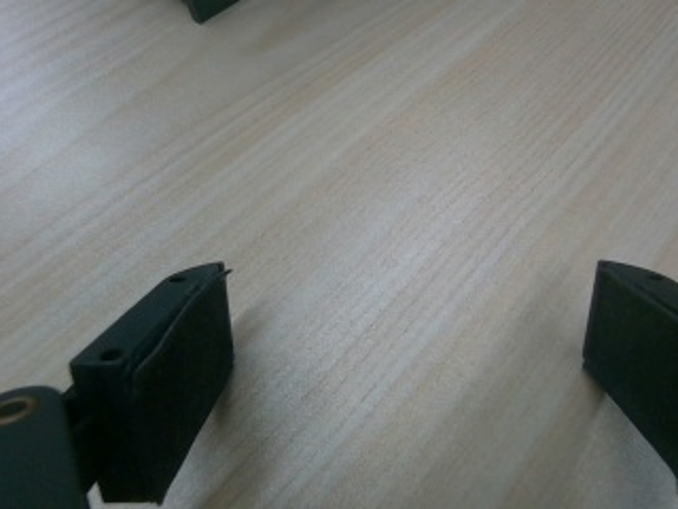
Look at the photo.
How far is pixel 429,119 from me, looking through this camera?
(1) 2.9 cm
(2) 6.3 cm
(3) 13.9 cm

3

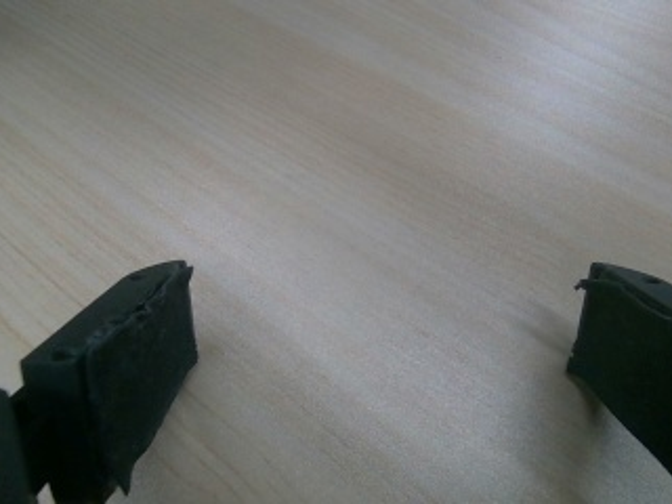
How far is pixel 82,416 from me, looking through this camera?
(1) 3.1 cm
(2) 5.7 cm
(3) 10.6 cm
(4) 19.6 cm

2

